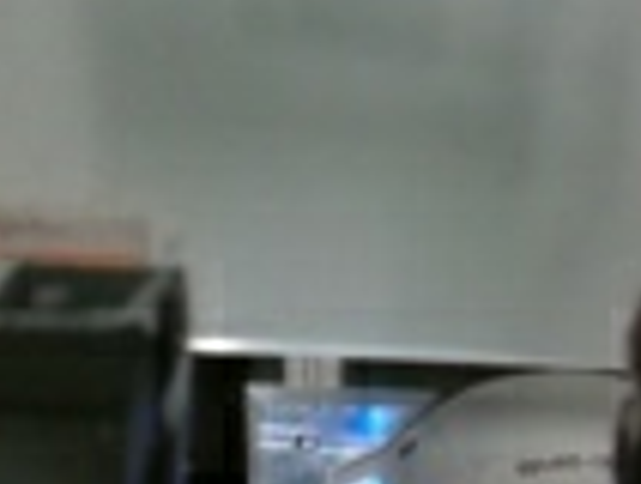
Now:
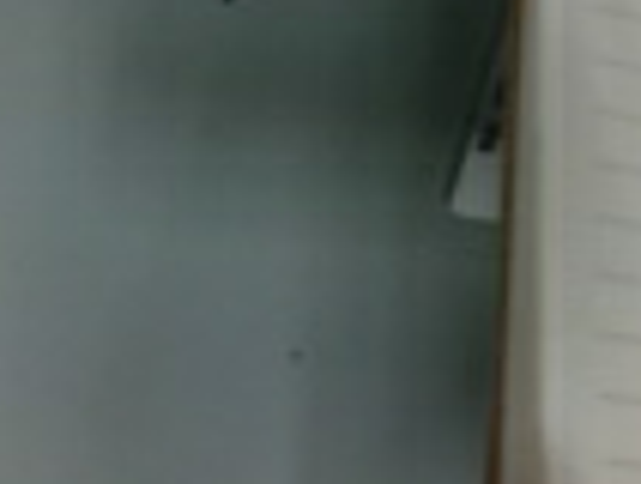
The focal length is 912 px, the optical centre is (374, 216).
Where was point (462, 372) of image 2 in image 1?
out of view
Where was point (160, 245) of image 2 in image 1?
out of view
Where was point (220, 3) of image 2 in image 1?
out of view
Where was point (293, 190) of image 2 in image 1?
out of view
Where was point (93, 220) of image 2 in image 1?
out of view
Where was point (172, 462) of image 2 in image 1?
out of view
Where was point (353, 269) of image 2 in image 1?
out of view
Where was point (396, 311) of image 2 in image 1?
out of view
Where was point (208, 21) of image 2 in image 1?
out of view
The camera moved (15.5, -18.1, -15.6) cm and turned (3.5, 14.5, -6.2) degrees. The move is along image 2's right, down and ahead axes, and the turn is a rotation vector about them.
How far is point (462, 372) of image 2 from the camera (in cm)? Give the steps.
In image 1: out of view, so can't triangulate
Estimated depth ≈ 32.7 cm
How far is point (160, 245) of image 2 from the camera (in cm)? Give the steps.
In image 1: out of view, so can't triangulate
Estimated depth ≈ 28.9 cm
